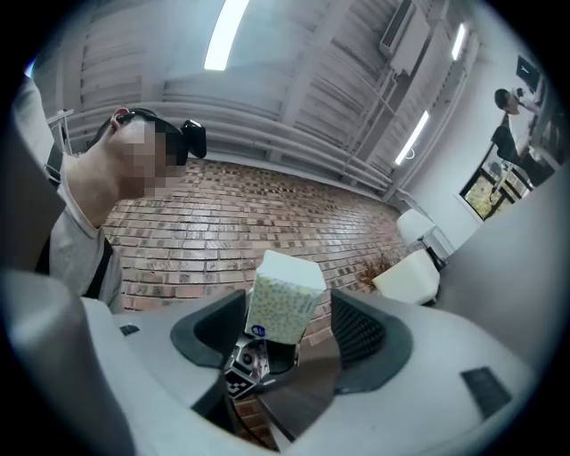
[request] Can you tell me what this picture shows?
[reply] A fisheye view of a gripper with a pale patterned pack between its dark jaws, in a room with a brick surface, a person wearing head-mounted gear on the left, and white chairs and another person on the right.
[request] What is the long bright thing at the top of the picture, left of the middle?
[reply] A ceiling light
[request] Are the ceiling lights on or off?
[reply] The ceiling lights are on.
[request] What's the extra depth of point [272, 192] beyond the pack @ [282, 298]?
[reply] 0.94 m.
